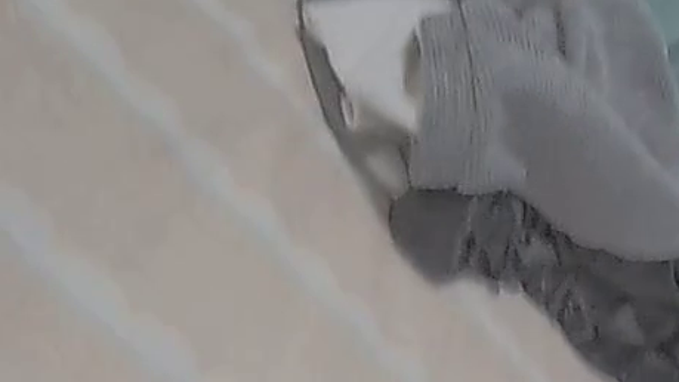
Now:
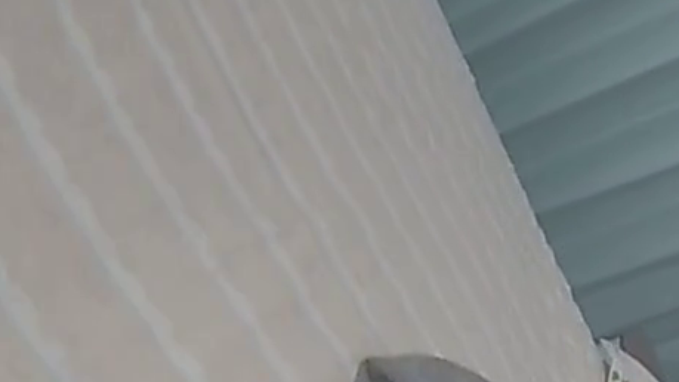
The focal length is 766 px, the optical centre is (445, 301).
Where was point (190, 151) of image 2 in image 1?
out of view
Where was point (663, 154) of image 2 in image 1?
out of view
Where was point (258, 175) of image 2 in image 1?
out of view
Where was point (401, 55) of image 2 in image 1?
out of view
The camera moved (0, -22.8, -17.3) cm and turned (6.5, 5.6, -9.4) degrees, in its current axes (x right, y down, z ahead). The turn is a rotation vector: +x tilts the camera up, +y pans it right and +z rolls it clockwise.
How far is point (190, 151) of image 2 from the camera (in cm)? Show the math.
Same point in image 1: out of view, so can't triangulate
Estimated depth ~ 51.7 cm
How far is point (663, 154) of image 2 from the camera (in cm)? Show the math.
Same point in image 1: out of view, so can't triangulate
Estimated depth ~ 164.3 cm
